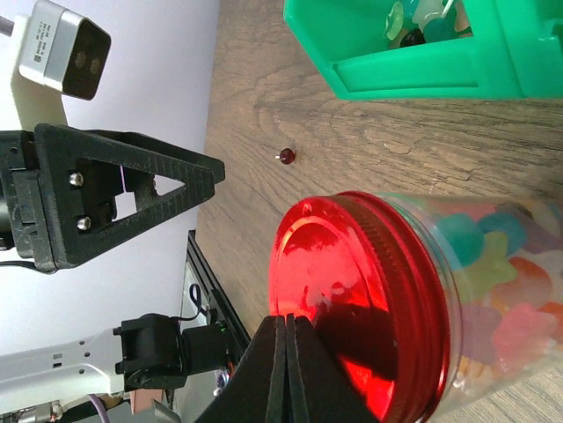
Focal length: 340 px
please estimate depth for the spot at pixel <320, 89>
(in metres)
I'd estimate 0.305m.

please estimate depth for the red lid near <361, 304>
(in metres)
I'd estimate 0.078m.

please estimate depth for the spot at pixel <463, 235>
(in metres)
I'd estimate 0.089m.

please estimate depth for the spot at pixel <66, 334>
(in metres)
I'd estimate 0.712m.

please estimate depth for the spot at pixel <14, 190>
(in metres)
I'd estimate 0.166m.

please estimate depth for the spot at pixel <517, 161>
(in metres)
I'd estimate 0.162m.

